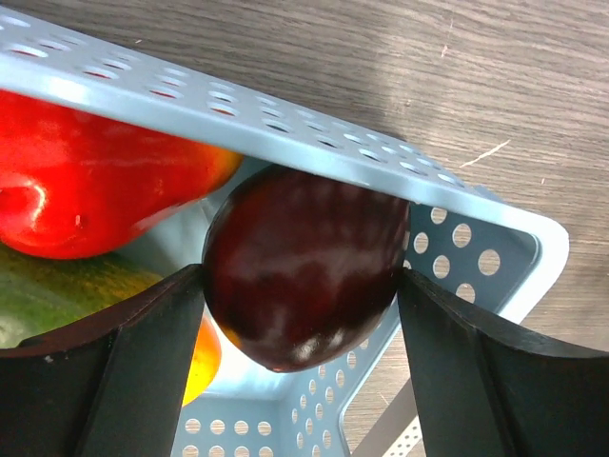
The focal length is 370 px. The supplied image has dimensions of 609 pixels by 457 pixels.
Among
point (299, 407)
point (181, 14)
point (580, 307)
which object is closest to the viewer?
point (181, 14)

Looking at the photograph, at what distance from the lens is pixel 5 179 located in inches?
3.53

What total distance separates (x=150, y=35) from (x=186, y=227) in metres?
0.079

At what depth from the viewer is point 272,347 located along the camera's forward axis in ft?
0.407

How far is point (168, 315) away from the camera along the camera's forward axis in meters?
0.105

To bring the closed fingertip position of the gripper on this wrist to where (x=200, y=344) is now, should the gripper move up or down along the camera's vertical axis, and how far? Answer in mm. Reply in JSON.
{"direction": "down", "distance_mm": 28}

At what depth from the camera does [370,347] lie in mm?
171

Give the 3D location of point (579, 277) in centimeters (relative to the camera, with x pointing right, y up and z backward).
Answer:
(18.0, -3.1, -24.1)

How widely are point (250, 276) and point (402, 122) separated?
0.097 metres

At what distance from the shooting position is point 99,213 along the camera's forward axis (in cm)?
10.3

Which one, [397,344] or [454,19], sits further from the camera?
[397,344]

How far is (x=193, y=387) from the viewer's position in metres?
0.152

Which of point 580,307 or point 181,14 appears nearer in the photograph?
point 181,14

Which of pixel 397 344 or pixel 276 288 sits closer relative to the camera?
pixel 276 288

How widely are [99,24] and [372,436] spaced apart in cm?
19.4

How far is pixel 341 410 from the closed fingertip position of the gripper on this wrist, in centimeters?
8.8

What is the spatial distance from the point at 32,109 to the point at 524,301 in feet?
0.469

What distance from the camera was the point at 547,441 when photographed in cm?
6.0

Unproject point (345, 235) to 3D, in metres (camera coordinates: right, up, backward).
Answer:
(0.013, -0.002, -0.115)

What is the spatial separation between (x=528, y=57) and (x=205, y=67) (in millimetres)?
134

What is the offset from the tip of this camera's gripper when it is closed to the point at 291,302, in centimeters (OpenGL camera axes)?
(-0.2, -0.6, 3.3)

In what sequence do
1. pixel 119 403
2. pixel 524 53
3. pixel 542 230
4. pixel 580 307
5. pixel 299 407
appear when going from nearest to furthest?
1. pixel 119 403
2. pixel 542 230
3. pixel 524 53
4. pixel 299 407
5. pixel 580 307

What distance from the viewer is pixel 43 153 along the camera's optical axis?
90 mm

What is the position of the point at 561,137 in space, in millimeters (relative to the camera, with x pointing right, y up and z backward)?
(126, 45, -180)

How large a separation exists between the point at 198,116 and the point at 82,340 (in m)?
0.049

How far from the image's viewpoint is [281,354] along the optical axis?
125mm

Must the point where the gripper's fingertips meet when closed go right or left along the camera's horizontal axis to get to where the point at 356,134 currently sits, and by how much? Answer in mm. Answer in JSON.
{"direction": "right", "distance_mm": 20}
